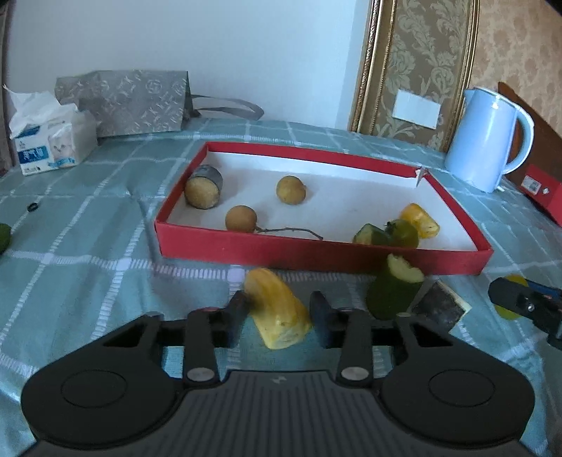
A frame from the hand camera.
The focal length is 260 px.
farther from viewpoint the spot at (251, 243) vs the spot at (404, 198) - the spot at (404, 198)
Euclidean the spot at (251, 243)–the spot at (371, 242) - 93 mm
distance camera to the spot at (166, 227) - 175 mm
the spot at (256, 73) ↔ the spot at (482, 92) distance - 598 mm
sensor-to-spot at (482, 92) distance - 386 mm
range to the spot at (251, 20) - 548 mm
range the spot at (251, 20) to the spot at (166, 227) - 698 mm
